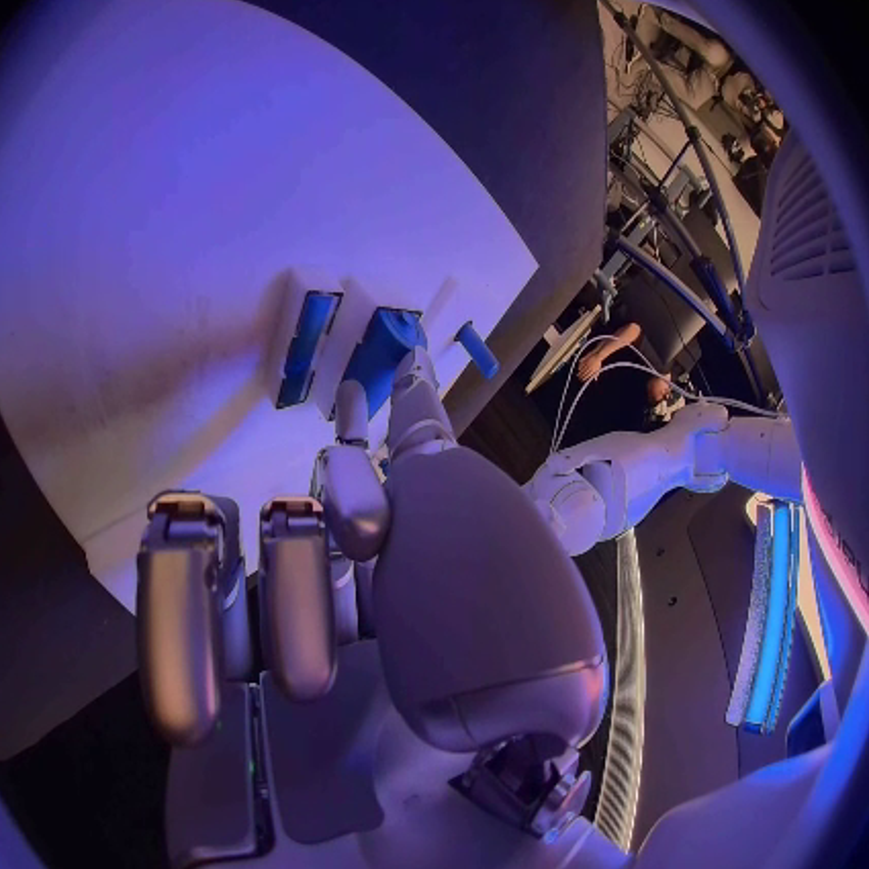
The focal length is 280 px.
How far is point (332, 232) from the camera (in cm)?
9.2
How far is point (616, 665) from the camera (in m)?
1.588
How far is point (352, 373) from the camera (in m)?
0.137
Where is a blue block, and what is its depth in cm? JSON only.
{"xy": [381, 354], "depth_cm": 12.7}
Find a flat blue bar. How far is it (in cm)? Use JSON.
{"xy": [307, 348], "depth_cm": 11.4}
